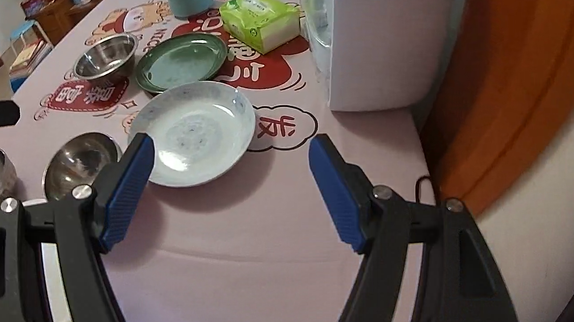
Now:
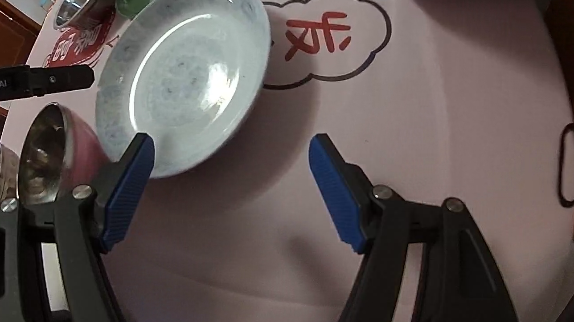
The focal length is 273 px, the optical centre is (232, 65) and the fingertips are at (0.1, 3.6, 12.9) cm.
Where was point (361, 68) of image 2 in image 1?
[298, 145]
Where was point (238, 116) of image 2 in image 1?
[229, 162]
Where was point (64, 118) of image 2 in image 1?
[103, 143]
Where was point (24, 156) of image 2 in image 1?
[57, 162]
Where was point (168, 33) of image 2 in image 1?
[182, 109]
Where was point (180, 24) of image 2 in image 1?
[191, 105]
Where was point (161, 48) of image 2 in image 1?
[177, 118]
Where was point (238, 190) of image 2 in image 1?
[226, 201]
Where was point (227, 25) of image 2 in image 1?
[225, 112]
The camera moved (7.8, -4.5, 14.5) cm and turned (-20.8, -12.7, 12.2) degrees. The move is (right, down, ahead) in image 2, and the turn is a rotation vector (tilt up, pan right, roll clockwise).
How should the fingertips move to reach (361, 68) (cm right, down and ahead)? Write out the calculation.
Same point in image 1: (298, 145)
Lens distortion: too large to triangulate
Depth by eye ≈ 16.3 cm
Right of the camera ≈ 8.4 cm
Down from the camera ≈ 0.2 cm
From the fingertips = (right, down, depth) − fingertips = (8.4, 0.2, 16.3) − (0.1, 3.6, 12.9) = (8.3, -3.4, 3.4) cm
Between the fingers? no
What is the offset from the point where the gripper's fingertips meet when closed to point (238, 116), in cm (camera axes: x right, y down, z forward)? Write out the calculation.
Same point in image 1: (229, 162)
Lens distortion: too large to triangulate
Depth by eye ≈ 16.2 cm
Right of the camera = (x − centre x) × depth ÷ focal length = (238 − 232) × 16.2 ÷ 273 = 0.4 cm
Down from the camera = (y − centre y) × depth ÷ focal length = (116 − 65) × 16.2 ÷ 273 = 3.0 cm
From the fingertips = (right, down, depth) − fingertips = (0.4, 3.0, 16.2) − (0.1, 3.6, 12.9) = (0.3, -0.6, 3.3) cm
Between the fingers? no
